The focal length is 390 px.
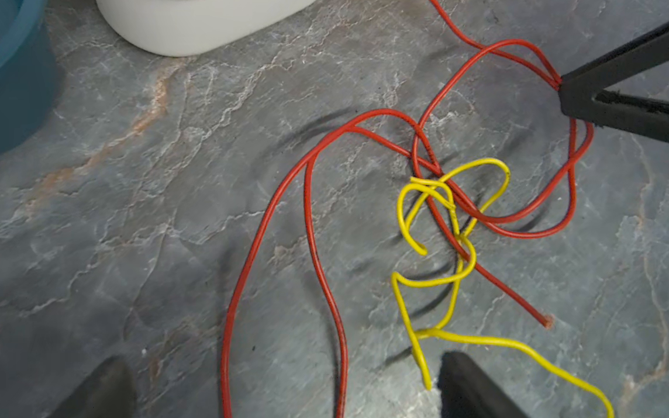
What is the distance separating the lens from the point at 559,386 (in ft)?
0.760

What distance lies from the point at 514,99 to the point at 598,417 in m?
0.172

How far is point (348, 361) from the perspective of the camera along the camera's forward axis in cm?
19.3

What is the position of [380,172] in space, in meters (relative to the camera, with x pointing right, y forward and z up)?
(0.024, 0.225, 0.020)

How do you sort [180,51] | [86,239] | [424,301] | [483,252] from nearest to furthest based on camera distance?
[86,239] → [180,51] → [424,301] → [483,252]

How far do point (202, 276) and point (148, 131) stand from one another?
2.83 inches

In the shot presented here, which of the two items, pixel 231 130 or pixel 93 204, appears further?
pixel 231 130

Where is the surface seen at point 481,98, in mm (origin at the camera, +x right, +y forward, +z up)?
(94, 268, 69)

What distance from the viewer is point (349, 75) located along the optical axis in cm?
23.5

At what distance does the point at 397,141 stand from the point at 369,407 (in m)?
0.128

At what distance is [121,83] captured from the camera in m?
0.182

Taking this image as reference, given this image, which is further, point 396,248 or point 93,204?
point 396,248

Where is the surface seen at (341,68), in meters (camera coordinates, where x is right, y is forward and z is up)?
(0.004, 0.234, 0.080)

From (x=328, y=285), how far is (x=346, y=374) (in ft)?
0.120

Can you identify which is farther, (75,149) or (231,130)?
(231,130)

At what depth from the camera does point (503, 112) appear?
272 mm

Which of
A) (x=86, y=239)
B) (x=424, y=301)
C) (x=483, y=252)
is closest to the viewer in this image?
(x=86, y=239)

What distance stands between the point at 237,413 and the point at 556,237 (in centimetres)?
20.2

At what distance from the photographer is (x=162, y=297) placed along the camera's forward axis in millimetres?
168

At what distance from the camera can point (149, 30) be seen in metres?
0.165

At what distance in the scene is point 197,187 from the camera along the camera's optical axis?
18.5 centimetres

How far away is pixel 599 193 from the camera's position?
282 millimetres

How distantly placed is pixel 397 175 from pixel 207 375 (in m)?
0.135
